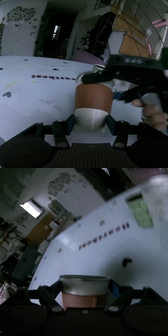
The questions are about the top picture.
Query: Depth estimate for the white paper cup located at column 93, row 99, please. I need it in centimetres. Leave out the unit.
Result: 13.1
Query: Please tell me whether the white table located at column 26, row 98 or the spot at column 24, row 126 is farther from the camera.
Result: white table located at column 26, row 98
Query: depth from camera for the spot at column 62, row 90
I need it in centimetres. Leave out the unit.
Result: 29.7
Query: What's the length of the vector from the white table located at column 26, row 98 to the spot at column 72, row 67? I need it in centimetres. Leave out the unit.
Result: 37.5
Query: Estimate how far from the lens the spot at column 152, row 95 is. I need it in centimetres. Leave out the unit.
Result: 11.6
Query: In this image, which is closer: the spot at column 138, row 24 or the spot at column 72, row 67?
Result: spot at column 72, row 67
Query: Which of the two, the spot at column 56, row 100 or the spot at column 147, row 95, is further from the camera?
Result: spot at column 56, row 100
